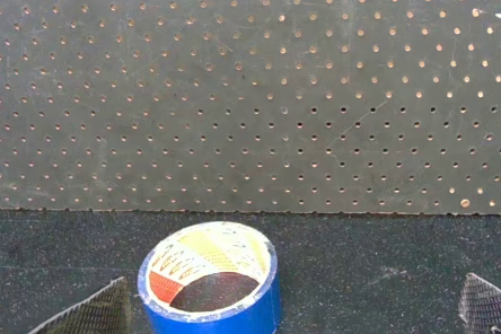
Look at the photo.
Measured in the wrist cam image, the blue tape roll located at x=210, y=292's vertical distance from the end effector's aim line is 149 mm down.
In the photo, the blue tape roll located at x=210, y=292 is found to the left of the gripper.
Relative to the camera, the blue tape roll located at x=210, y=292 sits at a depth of 288 mm.
